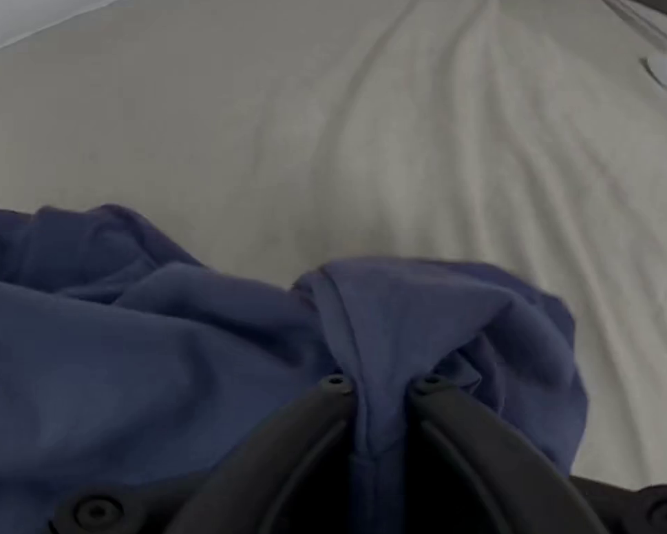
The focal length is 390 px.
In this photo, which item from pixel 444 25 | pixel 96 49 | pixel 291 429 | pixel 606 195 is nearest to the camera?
pixel 291 429

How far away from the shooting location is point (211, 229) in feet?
0.819

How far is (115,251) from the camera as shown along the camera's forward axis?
0.205m

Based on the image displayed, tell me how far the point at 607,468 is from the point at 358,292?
0.159 metres

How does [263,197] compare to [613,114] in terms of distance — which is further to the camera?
[613,114]

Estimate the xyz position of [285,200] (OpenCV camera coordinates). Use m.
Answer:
(-0.033, -0.045, 0.263)

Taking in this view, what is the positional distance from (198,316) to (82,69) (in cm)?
46.7

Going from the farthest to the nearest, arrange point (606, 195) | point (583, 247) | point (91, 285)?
point (606, 195) → point (583, 247) → point (91, 285)

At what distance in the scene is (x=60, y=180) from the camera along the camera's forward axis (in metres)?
0.284

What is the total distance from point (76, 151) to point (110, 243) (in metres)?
0.175

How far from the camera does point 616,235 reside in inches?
8.92

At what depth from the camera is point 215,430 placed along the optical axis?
15.2 centimetres

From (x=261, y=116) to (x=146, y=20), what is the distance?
0.424m

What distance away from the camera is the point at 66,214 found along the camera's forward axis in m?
0.210

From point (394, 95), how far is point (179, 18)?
1.372 feet

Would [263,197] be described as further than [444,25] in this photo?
No

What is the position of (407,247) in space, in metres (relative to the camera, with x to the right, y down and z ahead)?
(0.045, -0.012, 0.235)

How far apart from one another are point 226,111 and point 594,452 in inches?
14.50

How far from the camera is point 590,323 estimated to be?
195 mm

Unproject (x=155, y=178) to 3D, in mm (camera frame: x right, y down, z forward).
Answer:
(-139, -63, 280)

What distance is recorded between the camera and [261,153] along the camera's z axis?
29.2 centimetres

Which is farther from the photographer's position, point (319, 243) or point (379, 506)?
point (319, 243)

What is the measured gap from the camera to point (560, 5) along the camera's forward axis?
1.561 feet
